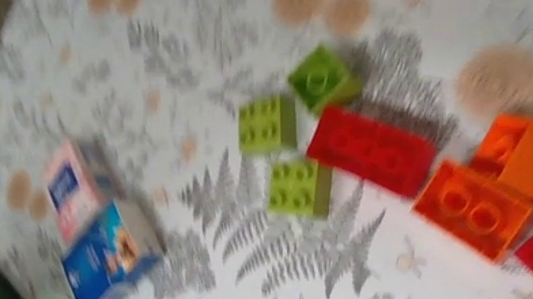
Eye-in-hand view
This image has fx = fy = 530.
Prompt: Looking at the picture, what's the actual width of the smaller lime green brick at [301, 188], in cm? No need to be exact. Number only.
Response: 4

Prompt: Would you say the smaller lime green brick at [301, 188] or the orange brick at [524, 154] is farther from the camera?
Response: smaller lime green brick

